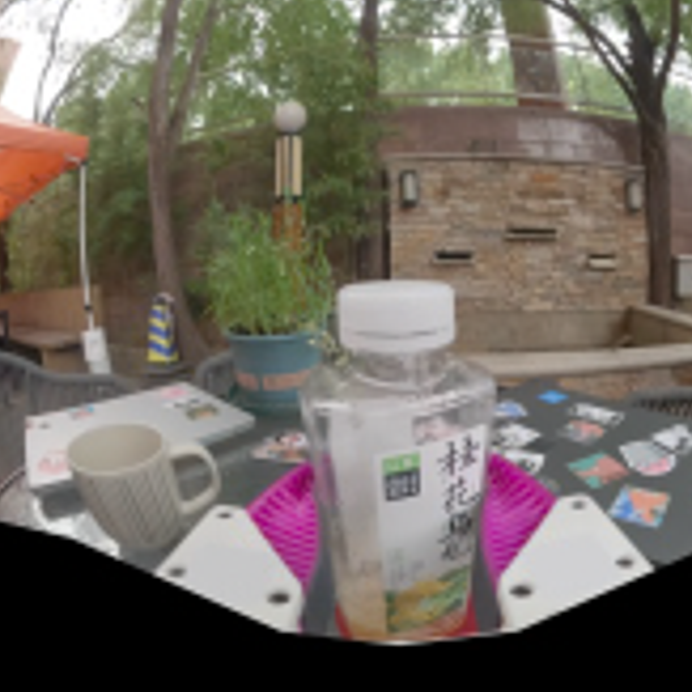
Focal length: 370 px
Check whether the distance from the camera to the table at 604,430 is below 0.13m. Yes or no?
no
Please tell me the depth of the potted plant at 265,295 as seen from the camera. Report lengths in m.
about 0.477m
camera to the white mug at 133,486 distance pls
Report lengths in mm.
about 202mm
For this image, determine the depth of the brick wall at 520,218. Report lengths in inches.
about 112.5in
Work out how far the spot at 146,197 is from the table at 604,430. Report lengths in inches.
about 140.9in
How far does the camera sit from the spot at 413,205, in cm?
about 303.7cm
